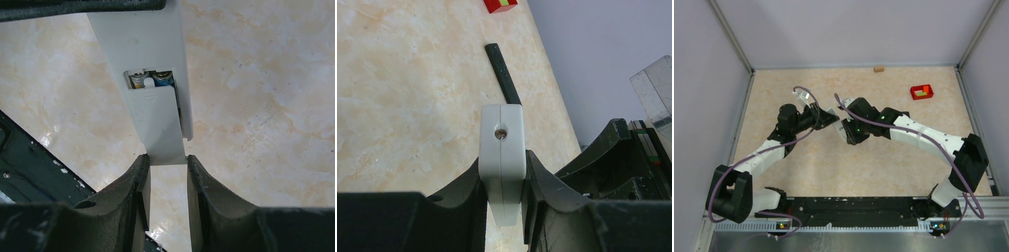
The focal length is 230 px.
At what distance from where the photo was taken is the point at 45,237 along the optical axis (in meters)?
0.031

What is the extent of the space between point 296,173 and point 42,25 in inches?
14.41

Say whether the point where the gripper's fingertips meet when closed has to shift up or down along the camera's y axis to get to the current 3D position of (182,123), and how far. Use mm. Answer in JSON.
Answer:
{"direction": "up", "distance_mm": 23}

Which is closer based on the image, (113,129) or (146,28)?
(146,28)

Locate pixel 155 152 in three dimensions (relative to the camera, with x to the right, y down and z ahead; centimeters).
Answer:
(-0.8, 1.6, 14.1)

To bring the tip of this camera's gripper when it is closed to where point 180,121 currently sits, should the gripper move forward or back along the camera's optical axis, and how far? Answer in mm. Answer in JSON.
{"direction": "back", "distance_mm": 26}

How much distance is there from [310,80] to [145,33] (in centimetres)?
22.6

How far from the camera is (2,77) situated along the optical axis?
0.325 meters

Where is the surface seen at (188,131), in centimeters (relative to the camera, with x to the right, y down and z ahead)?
(1.2, 0.3, 12.8)

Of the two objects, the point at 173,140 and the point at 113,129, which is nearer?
the point at 173,140

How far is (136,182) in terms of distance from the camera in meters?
0.095

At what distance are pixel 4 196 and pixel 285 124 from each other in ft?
1.438

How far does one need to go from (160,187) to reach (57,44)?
0.759 feet

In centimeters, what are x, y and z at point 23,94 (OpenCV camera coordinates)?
(-20.4, -4.5, 32.5)

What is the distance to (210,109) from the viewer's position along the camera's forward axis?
10.69 inches

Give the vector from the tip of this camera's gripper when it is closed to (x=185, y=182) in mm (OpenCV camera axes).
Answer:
(23, 53, 154)

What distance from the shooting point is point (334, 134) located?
24.7 centimetres

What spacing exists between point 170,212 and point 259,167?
0.456ft

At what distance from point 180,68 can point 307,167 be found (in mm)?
243

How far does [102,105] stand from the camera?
0.990 feet

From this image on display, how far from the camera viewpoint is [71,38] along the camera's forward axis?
288mm

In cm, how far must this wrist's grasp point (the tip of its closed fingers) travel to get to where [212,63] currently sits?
15.2

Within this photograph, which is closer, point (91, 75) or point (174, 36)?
point (174, 36)

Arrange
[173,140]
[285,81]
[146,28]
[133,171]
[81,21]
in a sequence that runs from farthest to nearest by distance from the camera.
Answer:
[81,21] > [285,81] > [173,140] > [133,171] > [146,28]

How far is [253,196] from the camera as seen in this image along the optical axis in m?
0.287

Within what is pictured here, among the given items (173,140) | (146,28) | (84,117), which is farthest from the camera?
(84,117)

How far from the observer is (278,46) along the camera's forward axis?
23.8 cm
